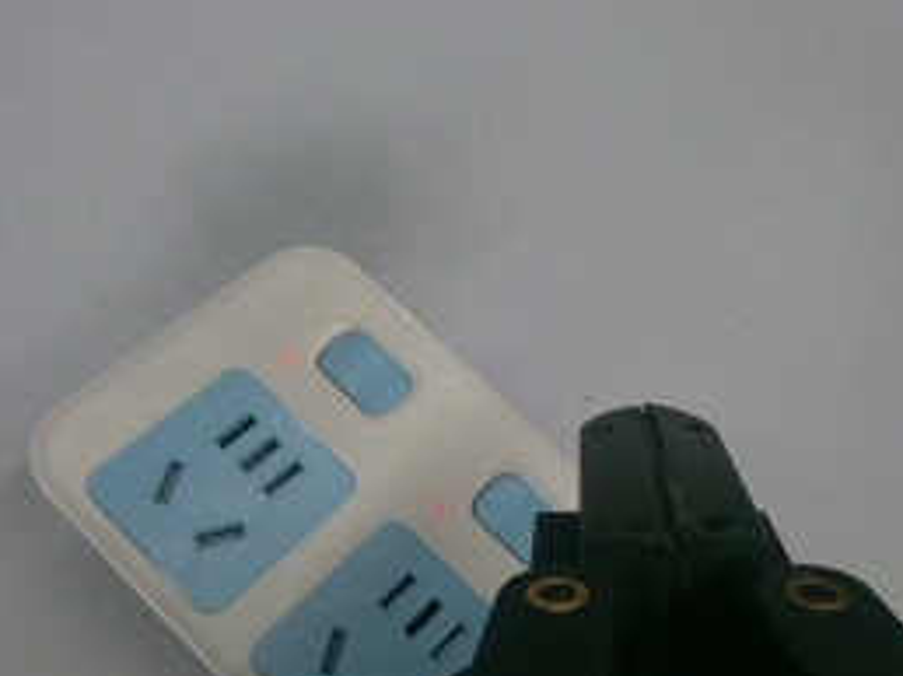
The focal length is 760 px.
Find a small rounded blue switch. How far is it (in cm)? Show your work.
Pixel: (362, 369)
Endpoints: (334, 344), (397, 400)
Size in the image = sqrt((397 - 334)^2 + (400 - 344)^2) = 84 px
Actual size: about 1.7 cm
Depth = focal length * actual size / size in the image = 760 * 1.7 / 84 = 15.4 cm
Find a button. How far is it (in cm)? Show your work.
Pixel: (505, 506)
Endpoints: (494, 536), (536, 494)
Size in the image = sqrt((536 - 494)^2 + (536 - 494)^2) = 59 px
Actual size: about 1.1 cm
Depth = focal length * actual size / size in the image = 760 * 1.1 / 59 = 14.2 cm
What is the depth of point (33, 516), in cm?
15.3
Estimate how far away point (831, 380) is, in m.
0.201
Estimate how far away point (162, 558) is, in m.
0.128
